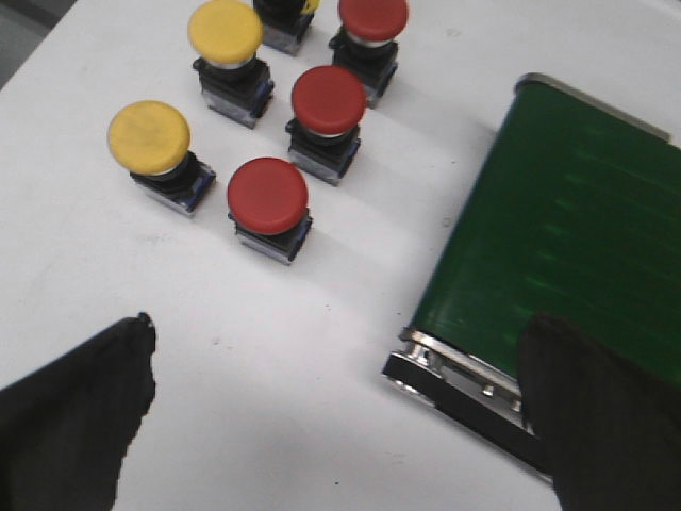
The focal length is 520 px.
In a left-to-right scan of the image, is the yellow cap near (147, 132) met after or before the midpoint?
Before
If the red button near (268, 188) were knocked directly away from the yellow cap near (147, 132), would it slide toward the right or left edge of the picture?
Right
